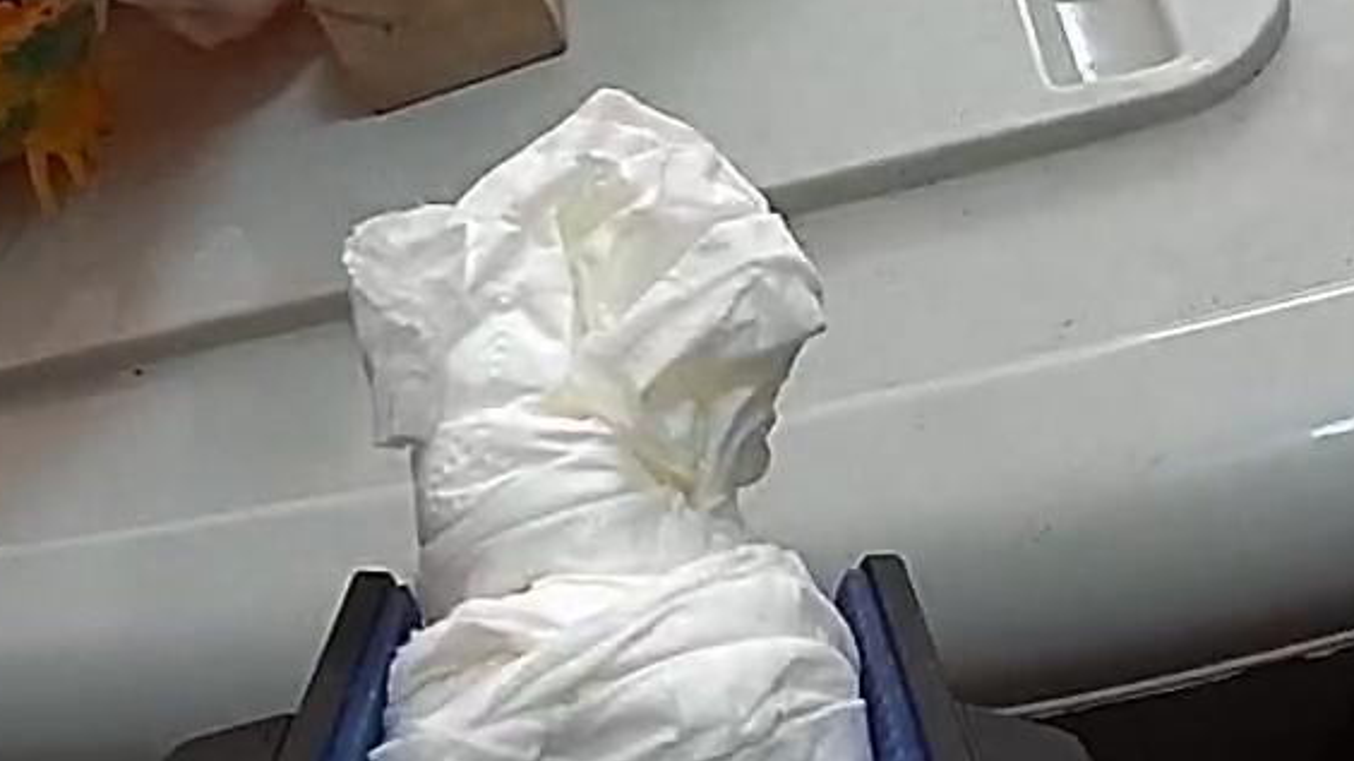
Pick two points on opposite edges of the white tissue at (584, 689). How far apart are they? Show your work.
Actual size ≈ 3.2 cm
Edges: (391, 715), (850, 654)
Apparent size = √((850 − 391)² + (715 − 654)²) = 463 px
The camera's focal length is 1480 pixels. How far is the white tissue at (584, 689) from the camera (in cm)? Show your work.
Depth = focal length × actual size / apparent size = 1480 × 3.2 / 463 = 10.2 cm
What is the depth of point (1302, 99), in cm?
18.6
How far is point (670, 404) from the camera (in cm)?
11.0
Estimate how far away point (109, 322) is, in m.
0.233
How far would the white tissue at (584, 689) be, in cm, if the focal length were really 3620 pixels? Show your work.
Depth = focal length × actual size / apparent size = 3620 × 3.2 / 463 = 25.0 cm
